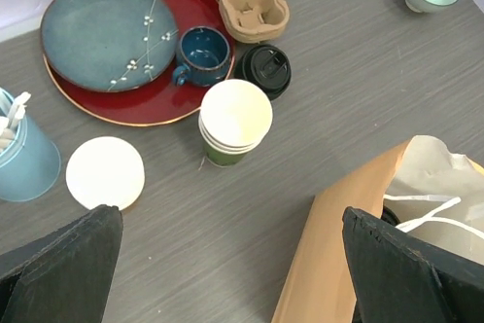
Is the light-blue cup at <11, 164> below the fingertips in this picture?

no

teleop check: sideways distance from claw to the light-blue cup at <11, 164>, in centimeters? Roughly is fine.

left: 25 centimeters

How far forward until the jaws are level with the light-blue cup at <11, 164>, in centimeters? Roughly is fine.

19 centimeters

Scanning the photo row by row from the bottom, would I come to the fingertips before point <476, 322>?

no

